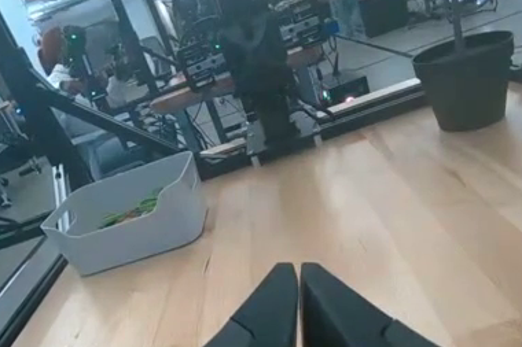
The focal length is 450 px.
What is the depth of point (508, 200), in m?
0.409
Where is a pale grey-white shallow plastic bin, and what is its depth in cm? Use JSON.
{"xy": [96, 248], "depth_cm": 55.6}
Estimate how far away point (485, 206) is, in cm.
41.5
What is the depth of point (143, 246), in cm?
55.5
